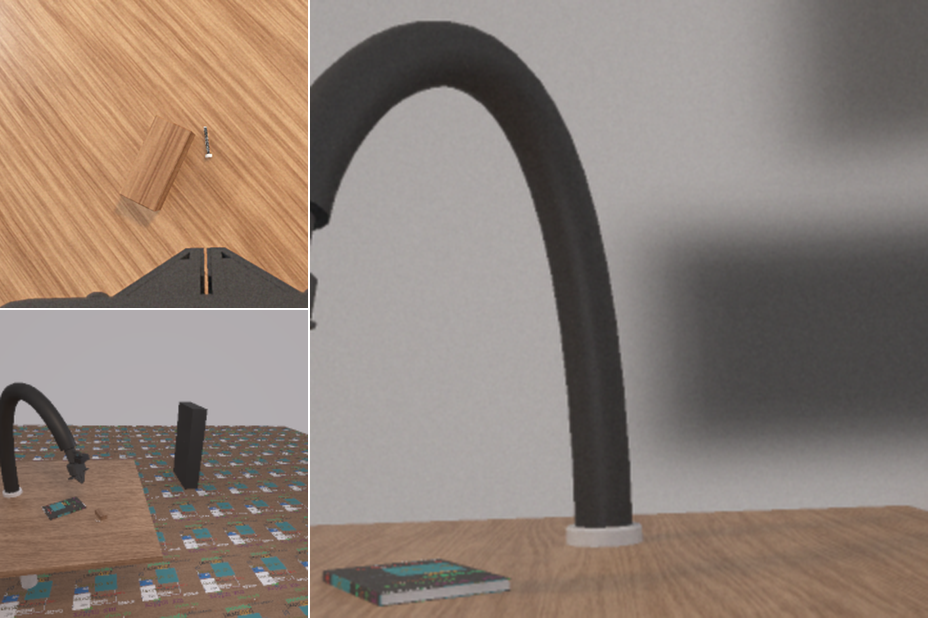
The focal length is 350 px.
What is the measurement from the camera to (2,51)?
34.9cm

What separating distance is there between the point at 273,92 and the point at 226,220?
0.112 meters

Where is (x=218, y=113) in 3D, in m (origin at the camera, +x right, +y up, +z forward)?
(0.054, 0.034, 0.290)

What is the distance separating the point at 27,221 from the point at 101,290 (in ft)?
0.294

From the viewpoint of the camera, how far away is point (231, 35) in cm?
29.3

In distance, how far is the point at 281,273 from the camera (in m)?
0.266

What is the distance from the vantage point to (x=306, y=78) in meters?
0.273

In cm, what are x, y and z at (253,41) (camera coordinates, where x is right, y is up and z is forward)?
(8.4, 9.5, 28.7)

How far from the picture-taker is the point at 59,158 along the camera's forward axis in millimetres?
324

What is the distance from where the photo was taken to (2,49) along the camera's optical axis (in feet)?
1.144

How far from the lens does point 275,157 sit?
275 millimetres

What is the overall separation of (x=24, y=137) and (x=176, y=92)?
144 millimetres

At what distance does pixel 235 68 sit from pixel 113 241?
17.9cm

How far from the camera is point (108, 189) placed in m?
0.310

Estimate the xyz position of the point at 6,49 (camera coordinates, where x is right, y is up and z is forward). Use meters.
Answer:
(-0.136, 0.098, 0.348)

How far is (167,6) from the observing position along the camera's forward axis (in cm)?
31.0
